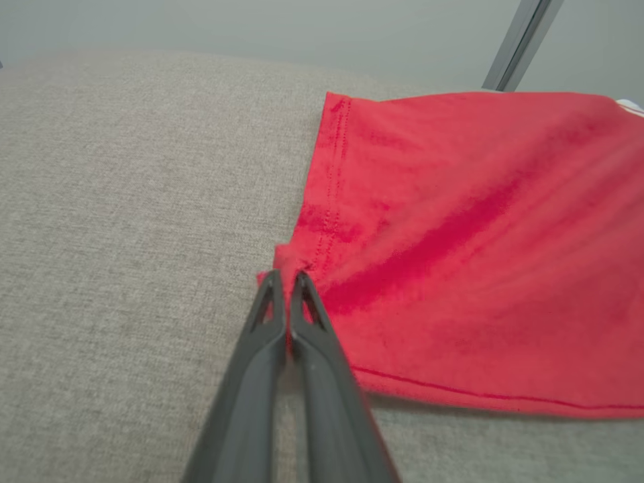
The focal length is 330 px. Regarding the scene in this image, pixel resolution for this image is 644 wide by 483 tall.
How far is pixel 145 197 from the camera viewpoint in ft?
0.517

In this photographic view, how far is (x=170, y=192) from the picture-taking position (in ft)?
0.529

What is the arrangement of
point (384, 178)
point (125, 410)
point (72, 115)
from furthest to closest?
1. point (72, 115)
2. point (384, 178)
3. point (125, 410)

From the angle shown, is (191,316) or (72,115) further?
(72,115)

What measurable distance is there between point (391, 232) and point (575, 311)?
0.079 metres

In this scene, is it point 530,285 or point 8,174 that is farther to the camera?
point 8,174

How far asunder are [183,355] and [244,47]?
2.014 feet

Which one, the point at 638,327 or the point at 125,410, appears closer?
the point at 125,410

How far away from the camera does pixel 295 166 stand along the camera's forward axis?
18.7 cm

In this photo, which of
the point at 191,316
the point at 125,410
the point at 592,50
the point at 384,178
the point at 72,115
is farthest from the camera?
the point at 592,50

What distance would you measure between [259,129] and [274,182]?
0.059m

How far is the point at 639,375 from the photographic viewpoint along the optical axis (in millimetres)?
124

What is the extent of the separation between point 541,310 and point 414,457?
77 mm

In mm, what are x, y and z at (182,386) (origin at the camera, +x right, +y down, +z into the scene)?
(-46, 48, 102)

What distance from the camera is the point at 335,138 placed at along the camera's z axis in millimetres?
204

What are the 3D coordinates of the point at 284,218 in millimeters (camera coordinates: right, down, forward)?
(-18, -11, 158)

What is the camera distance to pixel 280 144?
0.202 m

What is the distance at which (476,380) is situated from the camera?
0.115 metres

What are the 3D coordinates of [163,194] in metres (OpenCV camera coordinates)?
(-0.080, -0.024, 0.160)

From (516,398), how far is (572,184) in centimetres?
12.7

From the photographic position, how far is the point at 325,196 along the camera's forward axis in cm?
16.6

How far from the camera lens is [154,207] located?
0.501 ft

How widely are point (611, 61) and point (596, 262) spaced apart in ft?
2.155
